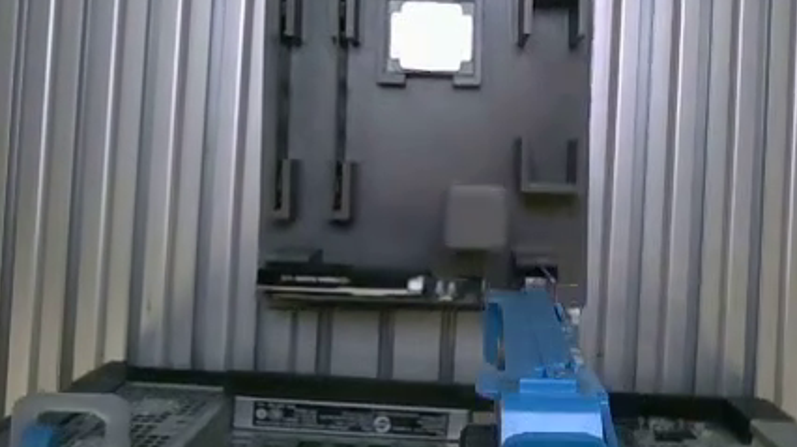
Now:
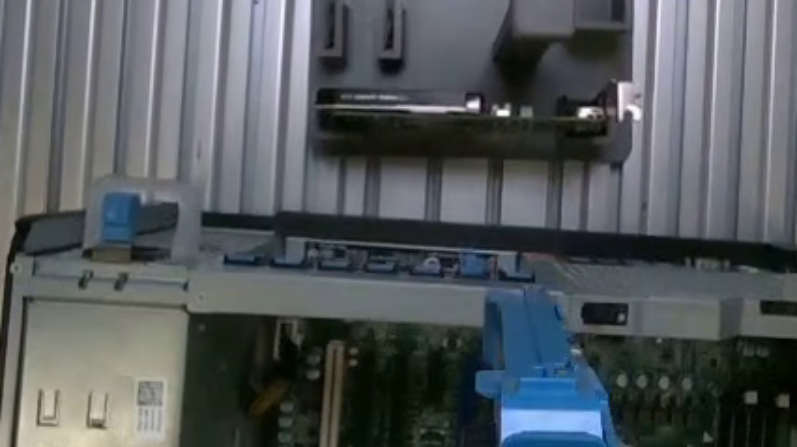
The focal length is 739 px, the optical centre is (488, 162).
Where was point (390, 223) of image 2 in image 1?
[340, 382]
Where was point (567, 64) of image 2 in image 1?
[520, 218]
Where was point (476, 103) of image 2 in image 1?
[418, 284]
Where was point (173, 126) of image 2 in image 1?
[122, 278]
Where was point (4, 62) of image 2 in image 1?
out of view
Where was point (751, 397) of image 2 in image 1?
out of view
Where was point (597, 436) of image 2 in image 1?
on the gripper
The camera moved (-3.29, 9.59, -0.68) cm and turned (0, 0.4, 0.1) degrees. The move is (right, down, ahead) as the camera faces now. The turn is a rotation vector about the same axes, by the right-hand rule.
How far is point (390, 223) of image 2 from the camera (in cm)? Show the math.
Same point in image 1: (340, 382)
Lens distortion: small
Corrected for the turn = (340, 382) rotated by (0, -0.4, -0.1) degrees = (335, 383)
Parallax in y = 383 - 223 = 160 px
Pixels from centre = 383 - 162 = 221 px
Depth = (focal length × move down - pixels from centre × move ahead) / parallax = (739 × 9.59 - 221 × (-0.68)) / 160 = (7087.01 - (-150.28)) / 160 = 7237.29 / 160 = 45.2 cm
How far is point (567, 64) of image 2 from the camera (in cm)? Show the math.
Same point in image 1: (520, 218)
Lens distortion: small
Corrected for the turn = (520, 218) rotated by (0, -0.4, -0.1) degrees = (515, 218)
Parallax in y = 218 - 64 = 154 px
Pixels from centre = 218 - 162 = 56 px
Depth = (focal length × move down - pixels from centre × move ahead) / parallax = (739 × 9.59 - 56 × (-0.68)) / 154 = (7087.01 - (-38.08)) / 154 = 7125.09 / 154 = 46.3 cm
